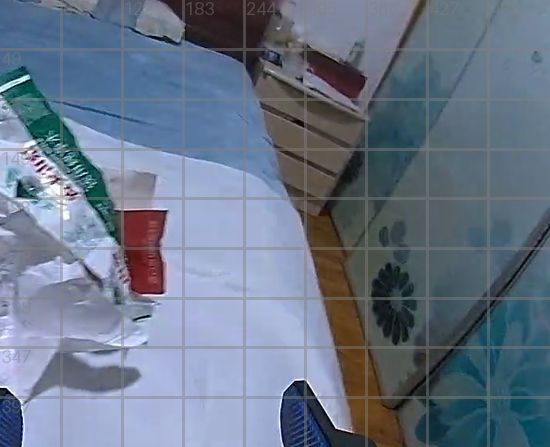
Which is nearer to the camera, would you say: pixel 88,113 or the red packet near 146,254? The red packet near 146,254.
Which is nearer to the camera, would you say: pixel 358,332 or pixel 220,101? Pixel 220,101.
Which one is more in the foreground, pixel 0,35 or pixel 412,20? Pixel 0,35.
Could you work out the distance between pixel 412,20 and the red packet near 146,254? ~87.7 in.
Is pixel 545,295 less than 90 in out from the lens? Yes.
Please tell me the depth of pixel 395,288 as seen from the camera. ~61.1 in.
